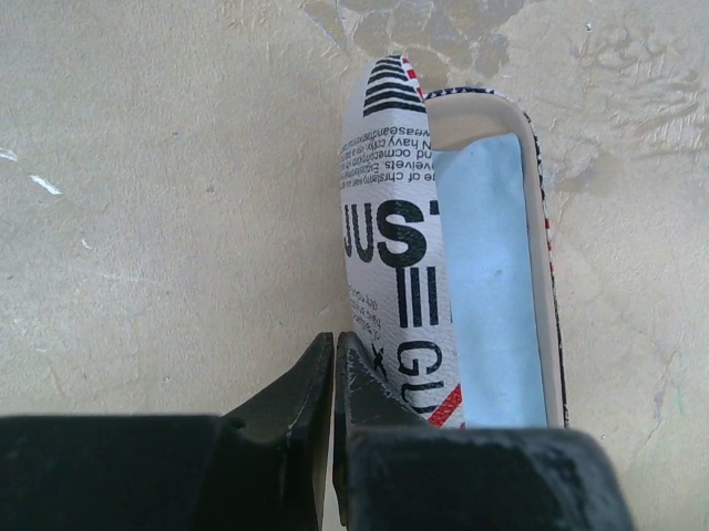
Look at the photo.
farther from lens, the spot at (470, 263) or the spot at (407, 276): the spot at (470, 263)
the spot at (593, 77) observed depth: 0.196 m
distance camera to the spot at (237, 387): 0.165 m
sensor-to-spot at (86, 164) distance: 0.148 m
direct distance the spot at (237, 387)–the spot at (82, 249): 0.074 m
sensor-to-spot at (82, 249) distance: 0.149 m
